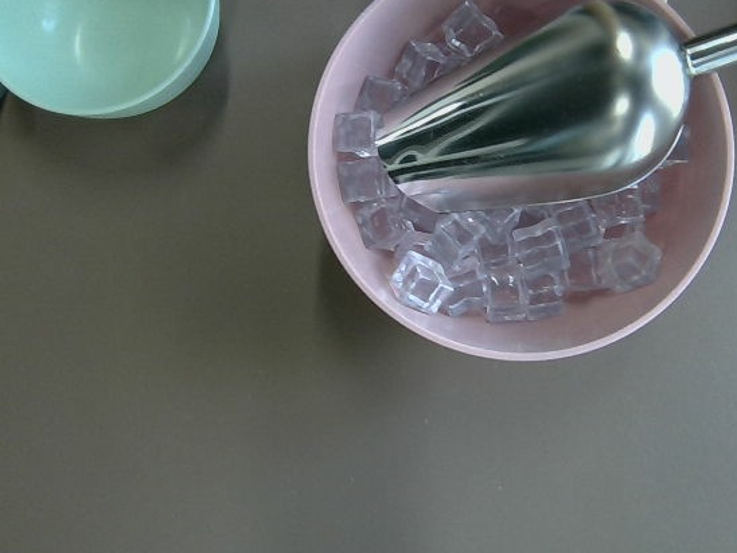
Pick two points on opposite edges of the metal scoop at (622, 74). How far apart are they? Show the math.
Actual size ≈ 8.0 cm
Edges: (585, 5), (666, 156)
Size in the image = √((666 − 585)² + (156 − 5)²) = 171 px
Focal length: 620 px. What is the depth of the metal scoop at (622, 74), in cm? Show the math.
Distance from the camera = focal length × actual size ÷ size in the image = 620 × 8.0 ÷ 171 = 29.0 cm
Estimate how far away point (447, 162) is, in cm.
30.2
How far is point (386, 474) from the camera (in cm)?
36.5
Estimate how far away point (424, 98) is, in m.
0.307
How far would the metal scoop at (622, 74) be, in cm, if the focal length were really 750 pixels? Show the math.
Distance from the camera = focal length × actual size ÷ size in the image = 750 × 8.0 ÷ 171 = 35.1 cm
